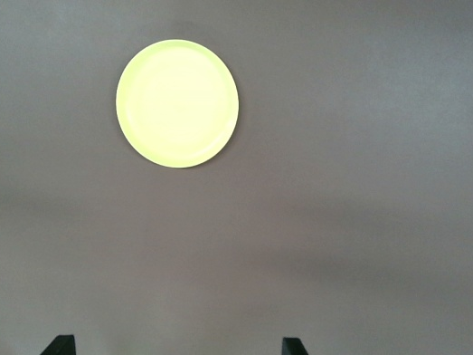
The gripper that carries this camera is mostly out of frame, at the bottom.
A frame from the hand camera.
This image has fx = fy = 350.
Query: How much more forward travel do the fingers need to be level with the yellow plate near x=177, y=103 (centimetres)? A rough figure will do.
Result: Looks like 40 cm.
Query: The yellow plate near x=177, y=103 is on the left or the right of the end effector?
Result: That's left.
